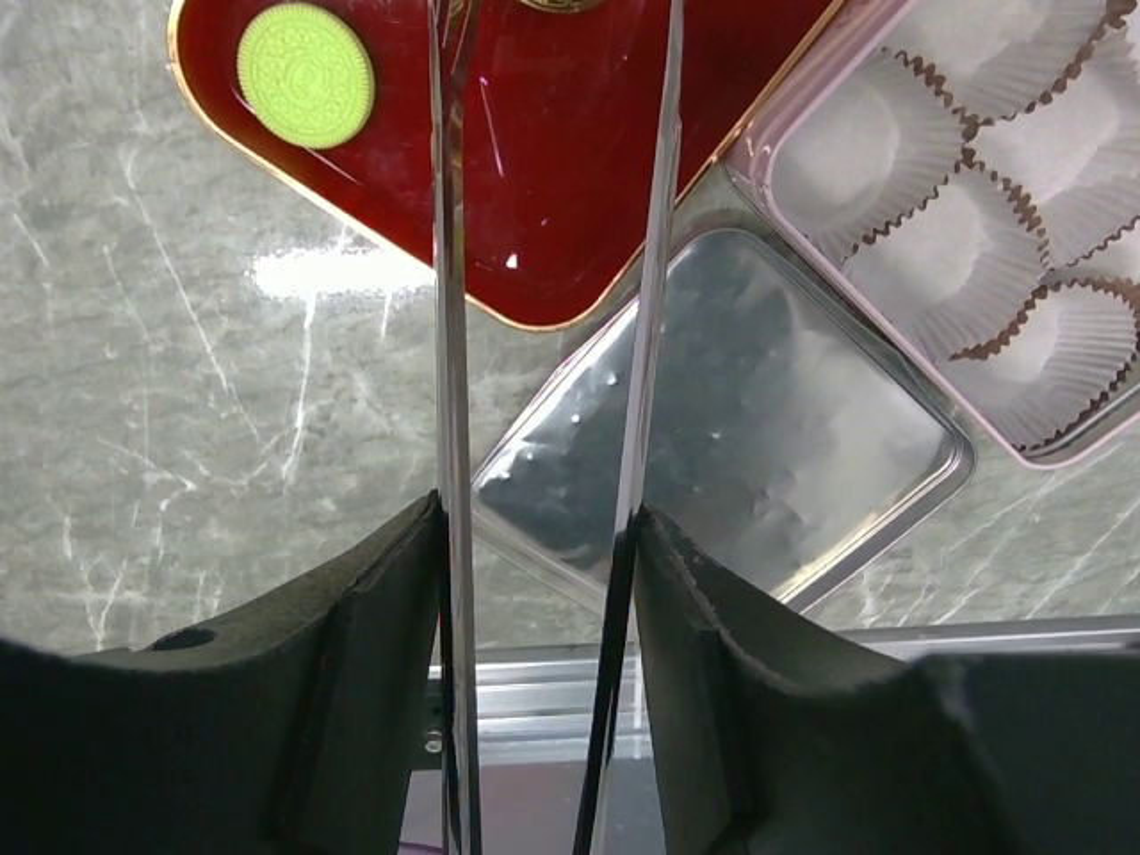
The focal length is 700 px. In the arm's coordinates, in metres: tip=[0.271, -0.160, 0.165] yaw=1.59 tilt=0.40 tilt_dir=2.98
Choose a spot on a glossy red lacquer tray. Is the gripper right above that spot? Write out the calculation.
Glossy red lacquer tray: pixel (570, 161)
Where the gripper would land: (529, 310)
Offset right in the picture: about 0.017 m
Offset up in the picture: about 0.054 m
Picture right, in the arm's axes = (cos(yaw), sin(yaw)) = (cos(1.59), sin(1.59)) = (-0.019, 1.000)
Picture up, in the arm's axes = (-sin(yaw), cos(yaw)) = (-1.000, -0.019)
Move = offset right * picture right + offset up * picture up = 0.017 * (-0.019, 1.000) + 0.054 * (-1.000, -0.019) = (-0.054, 0.016) m
Target = tip + move = (0.271, -0.160) + (-0.054, 0.016) = (0.217, -0.144) m
Distance to move = sqrt((-0.054)^2 + 0.016^2) = 0.056 m
Lined up (within 0.02 m)? 0.056 >= 0.02, so no
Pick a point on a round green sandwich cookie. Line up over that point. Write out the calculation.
Round green sandwich cookie: pixel (307, 73)
Where the gripper would land: (529, 310)
Offset right in the picture: about -0.072 m
Offset up in the picture: about 0.082 m
Picture right, in the arm's axes = (cos(yaw), sin(yaw)) = (cos(1.59), sin(1.59)) = (-0.019, 1.000)
Picture up, in the arm's axes = (-sin(yaw), cos(yaw)) = (-1.000, -0.019)
Move = offset right * picture right + offset up * picture up = -0.072 * (-0.019, 1.000) + 0.082 * (-1.000, -0.019) = (-0.081, -0.074) m
Target = tip + move = (0.271, -0.160) + (-0.081, -0.074) = (0.190, -0.234) m
Distance to move = sqrt((-0.081)^2 + (-0.074)^2) = 0.110 m
Lined up to begin with (within 0.02 m)? 0.110 >= 0.02, so no
